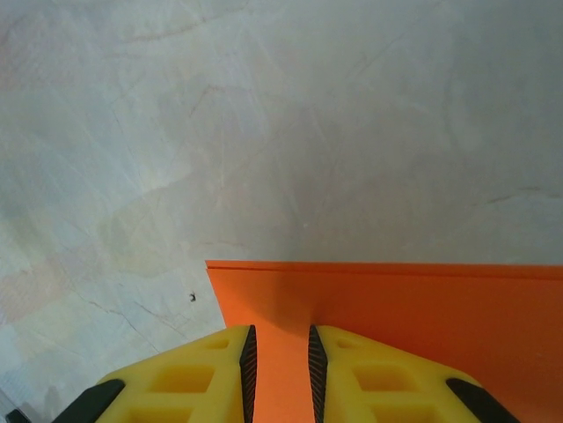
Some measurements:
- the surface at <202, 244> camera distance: 4in.
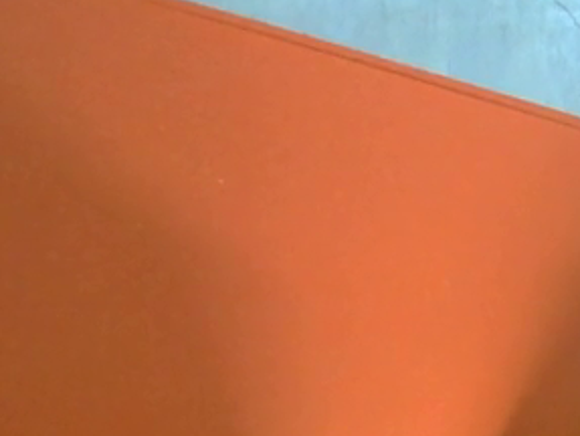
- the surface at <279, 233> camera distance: 4in.
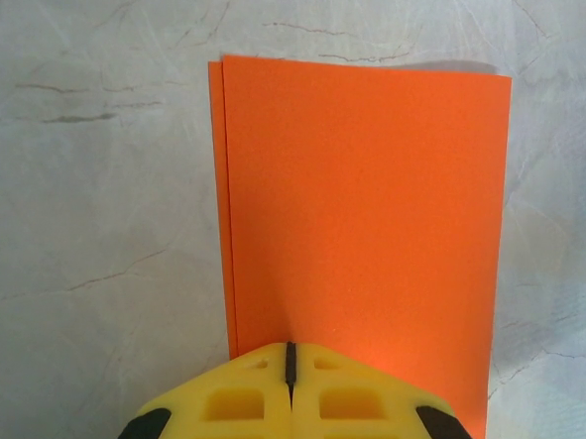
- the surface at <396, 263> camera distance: 4in.
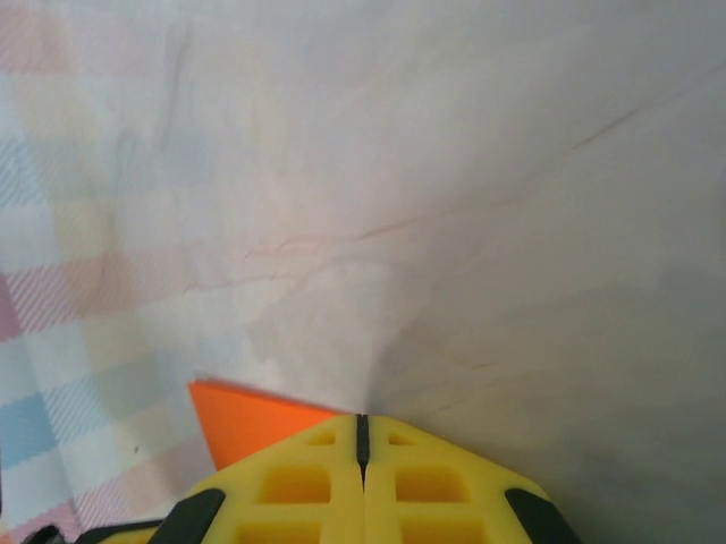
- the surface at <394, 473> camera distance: 3in.
